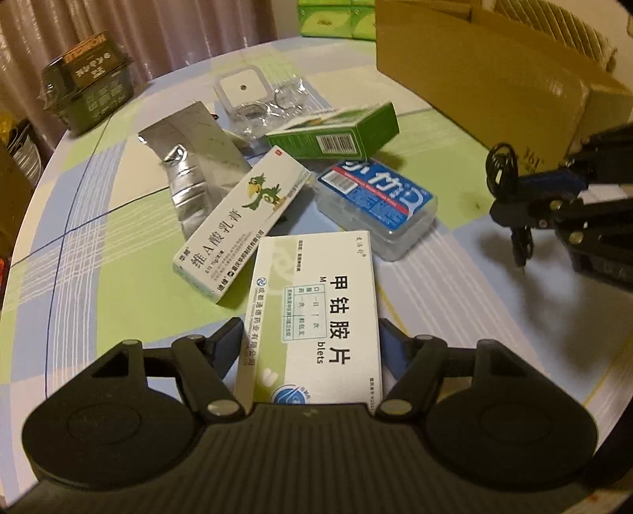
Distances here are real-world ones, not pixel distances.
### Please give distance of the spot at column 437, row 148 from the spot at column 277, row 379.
around 0.273 metres

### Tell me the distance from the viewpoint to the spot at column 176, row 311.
around 0.197 metres

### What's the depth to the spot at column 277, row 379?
around 0.129 metres

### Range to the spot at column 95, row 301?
around 0.208 metres

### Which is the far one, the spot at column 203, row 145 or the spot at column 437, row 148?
the spot at column 437, row 148

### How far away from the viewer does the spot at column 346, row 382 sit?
around 0.124 metres

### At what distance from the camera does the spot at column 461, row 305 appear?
around 0.178 metres

